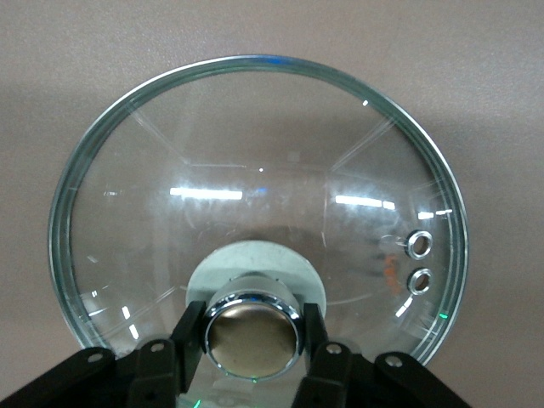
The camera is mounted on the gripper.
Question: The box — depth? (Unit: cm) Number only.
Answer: not found

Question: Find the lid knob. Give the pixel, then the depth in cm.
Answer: (251, 328), 13.6 centimetres

